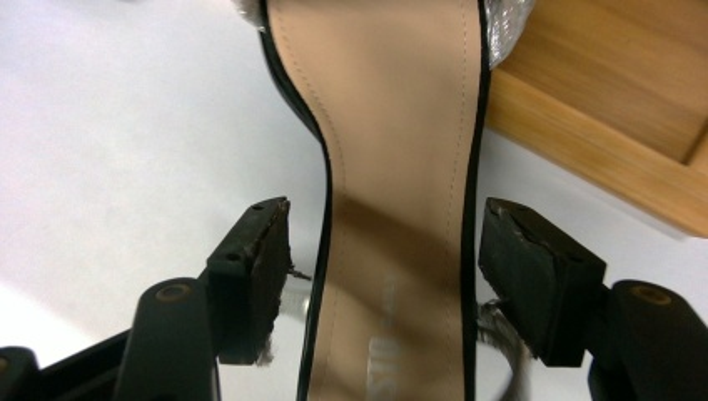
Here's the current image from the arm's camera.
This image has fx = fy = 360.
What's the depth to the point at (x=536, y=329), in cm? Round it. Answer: 8 cm
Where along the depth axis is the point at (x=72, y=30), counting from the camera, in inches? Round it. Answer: 7 in
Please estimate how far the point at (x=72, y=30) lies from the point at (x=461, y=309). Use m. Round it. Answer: 0.21 m
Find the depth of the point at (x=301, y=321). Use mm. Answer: 162 mm
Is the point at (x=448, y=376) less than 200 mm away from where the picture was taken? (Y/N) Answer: Y
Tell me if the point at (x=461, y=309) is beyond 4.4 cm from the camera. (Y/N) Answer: Y
